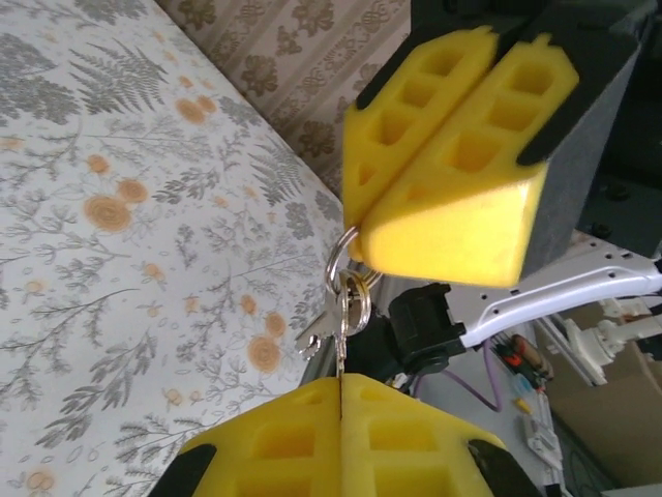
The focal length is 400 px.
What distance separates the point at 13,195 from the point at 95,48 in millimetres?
240

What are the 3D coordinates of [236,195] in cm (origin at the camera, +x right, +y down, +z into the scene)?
(-12.5, -6.8, 51.1)

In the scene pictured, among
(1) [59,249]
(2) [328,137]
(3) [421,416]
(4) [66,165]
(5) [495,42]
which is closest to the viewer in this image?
(3) [421,416]

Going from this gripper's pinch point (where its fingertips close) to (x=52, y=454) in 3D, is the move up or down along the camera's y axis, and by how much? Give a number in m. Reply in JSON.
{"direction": "down", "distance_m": 0.098}

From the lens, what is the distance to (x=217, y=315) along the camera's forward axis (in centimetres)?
40.2

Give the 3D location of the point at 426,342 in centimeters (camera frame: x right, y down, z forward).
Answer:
(9.5, 9.6, 41.4)

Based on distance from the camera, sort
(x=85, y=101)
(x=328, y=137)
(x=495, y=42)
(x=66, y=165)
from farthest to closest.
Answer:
1. (x=328, y=137)
2. (x=85, y=101)
3. (x=66, y=165)
4. (x=495, y=42)

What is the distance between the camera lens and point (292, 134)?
2.343 ft

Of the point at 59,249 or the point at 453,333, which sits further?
the point at 453,333

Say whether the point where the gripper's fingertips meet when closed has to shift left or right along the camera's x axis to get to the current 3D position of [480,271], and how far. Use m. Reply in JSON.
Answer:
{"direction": "right", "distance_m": 0.032}

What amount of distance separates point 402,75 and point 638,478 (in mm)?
4247

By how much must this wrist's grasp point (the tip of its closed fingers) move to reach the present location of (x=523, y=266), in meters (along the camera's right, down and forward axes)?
(0.044, -0.030, 0.003)

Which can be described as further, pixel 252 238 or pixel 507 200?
pixel 252 238

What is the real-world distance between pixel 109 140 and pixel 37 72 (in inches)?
3.43

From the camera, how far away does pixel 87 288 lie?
324mm

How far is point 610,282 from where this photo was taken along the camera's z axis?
37.1 centimetres

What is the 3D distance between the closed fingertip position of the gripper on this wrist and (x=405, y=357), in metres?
0.351

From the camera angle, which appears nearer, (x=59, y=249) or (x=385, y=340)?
(x=59, y=249)

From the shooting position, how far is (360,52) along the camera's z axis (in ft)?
2.021

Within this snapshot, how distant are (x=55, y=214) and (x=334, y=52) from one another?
0.465m

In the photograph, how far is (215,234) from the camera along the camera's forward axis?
0.454m

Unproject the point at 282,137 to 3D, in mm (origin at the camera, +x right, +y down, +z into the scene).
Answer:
(-93, -201, 723)

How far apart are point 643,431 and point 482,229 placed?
3.830 m

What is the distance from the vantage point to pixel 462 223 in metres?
0.084

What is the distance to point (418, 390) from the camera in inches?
22.73

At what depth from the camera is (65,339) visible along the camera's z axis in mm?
294

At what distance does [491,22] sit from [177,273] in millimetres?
355
